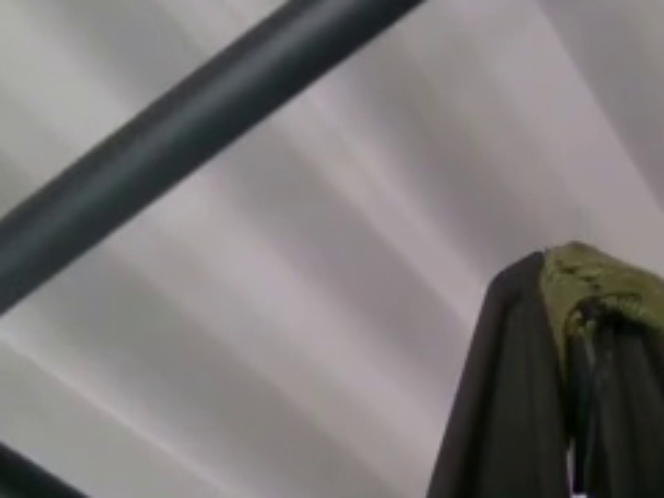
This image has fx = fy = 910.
The spot at pixel 145,319: less than 70 inches from camera?

Yes.

Depth estimate for the spot at pixel 172,253, please.

Its depth is about 39.7 inches.

If I'm looking through this camera, how far away is the spot at pixel 333,247?

40.7 inches.

Find the depth of the spot at pixel 175,466.

The spot at pixel 175,466 sits about 45.3 inches away.

How far is the spot at pixel 56,341 from me, looking through this camera?

Approximately 40.4 inches.

What's the z-distance of the spot at pixel 253,480 from the camera?

Roughly 46.7 inches.

